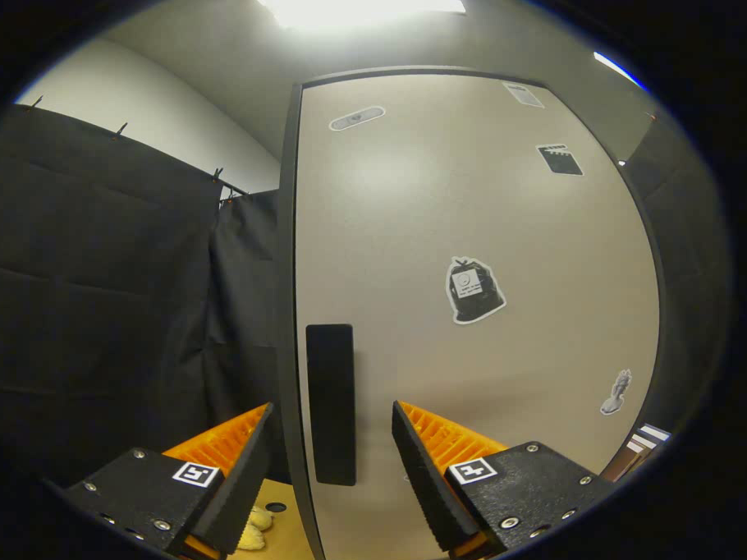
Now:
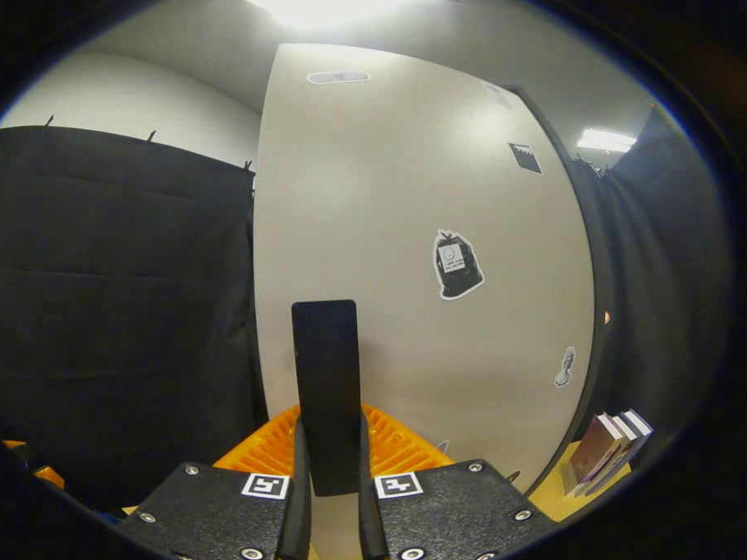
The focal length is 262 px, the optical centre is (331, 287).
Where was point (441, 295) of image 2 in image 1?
[454, 319]
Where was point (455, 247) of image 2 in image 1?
[471, 273]
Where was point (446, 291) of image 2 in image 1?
[461, 316]
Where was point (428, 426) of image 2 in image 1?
hidden
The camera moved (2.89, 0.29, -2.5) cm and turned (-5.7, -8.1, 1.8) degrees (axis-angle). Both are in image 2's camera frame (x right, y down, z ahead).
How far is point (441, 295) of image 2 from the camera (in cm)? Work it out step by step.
Match in image 1: (454, 319)
Lens distortion: too large to triangulate
Depth ≈ 16.3 cm
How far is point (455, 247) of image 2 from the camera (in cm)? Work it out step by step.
Match in image 1: (471, 273)
Lens distortion: too large to triangulate
Depth ≈ 16.5 cm
